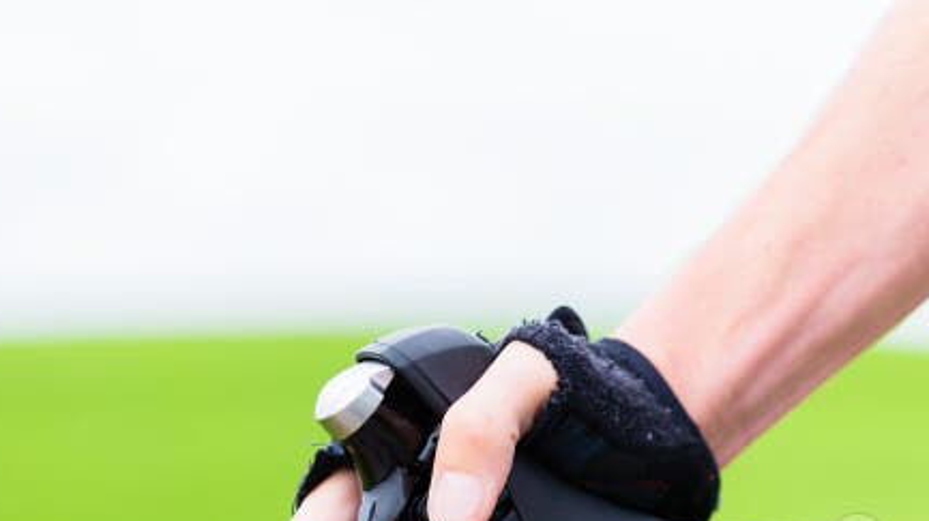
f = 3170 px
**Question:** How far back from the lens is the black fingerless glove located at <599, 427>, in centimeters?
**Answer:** 89.4

